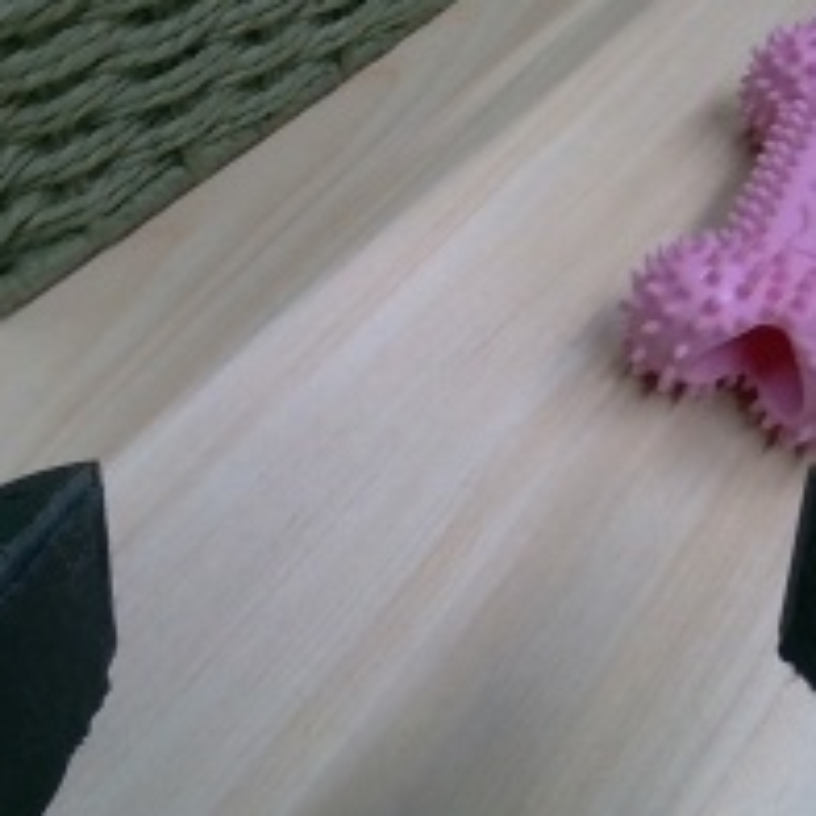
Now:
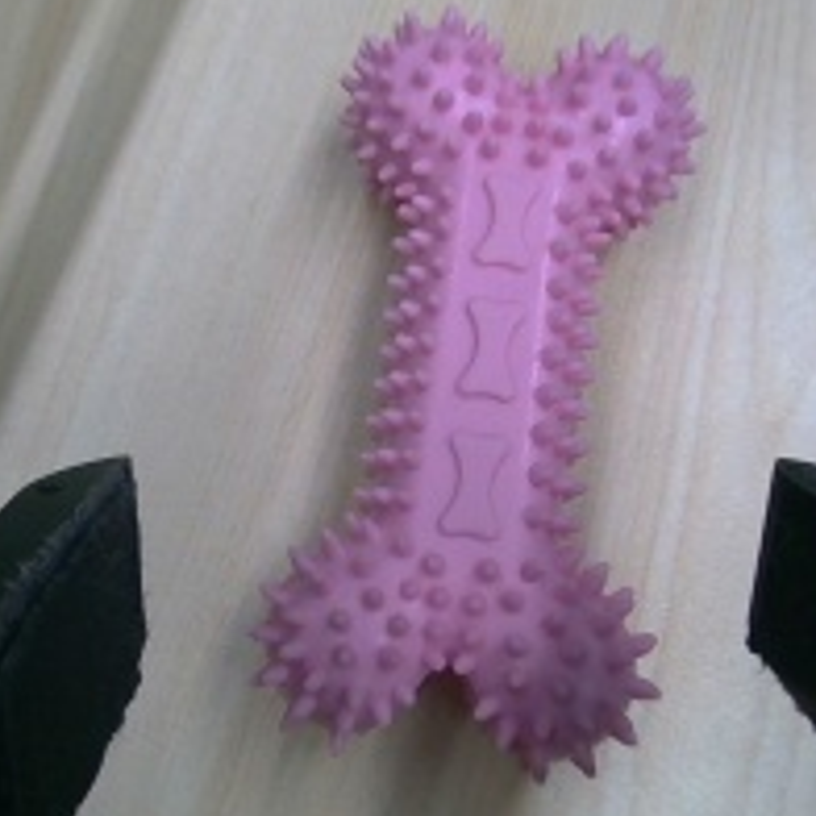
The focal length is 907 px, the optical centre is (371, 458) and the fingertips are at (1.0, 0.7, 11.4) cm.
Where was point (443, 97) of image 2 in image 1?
out of view
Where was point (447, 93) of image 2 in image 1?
out of view
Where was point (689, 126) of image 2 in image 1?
out of view
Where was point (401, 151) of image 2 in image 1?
[790, 78]
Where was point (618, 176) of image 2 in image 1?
out of view
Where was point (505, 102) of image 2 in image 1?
out of view
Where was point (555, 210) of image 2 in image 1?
out of view
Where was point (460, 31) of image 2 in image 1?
out of view
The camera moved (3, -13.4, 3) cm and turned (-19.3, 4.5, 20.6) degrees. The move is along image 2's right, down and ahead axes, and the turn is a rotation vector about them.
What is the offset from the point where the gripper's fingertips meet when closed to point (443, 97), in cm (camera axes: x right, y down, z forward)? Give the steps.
In image 1: out of view, so can't triangulate
Depth by eye ≈ 13.9 cm
Right of the camera = (x - centre x) · depth / focal length = (443 - 371) · 13.9 / 907 = 1.1 cm
Down from the camera = (y - centre y) · depth / focal length = (97 - 458) · 13.9 / 907 = -5.5 cm
From the fingertips = (right, down, depth) - fingertips = (1.1, -5.5, 13.9) - (1.0, 0.7, 11.4) = (0.1, -6.2, 2.5) cm
Between the fingers? no
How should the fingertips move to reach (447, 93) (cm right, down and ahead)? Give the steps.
In image 1: out of view, so can't triangulate
Depth by eye ≈ 13.9 cm
Right of the camera = (x - centre x) · depth / focal length = (447 - 371) · 13.9 / 907 = 1.2 cm
Down from the camera = (y - centre y) · depth / focal length = (93 - 458) · 13.9 / 907 = -5.6 cm
From the fingertips = (right, down, depth) - fingertips = (1.2, -5.6, 13.9) - (1.0, 0.7, 11.4) = (0.2, -6.3, 2.5) cm
Between the fingers? no
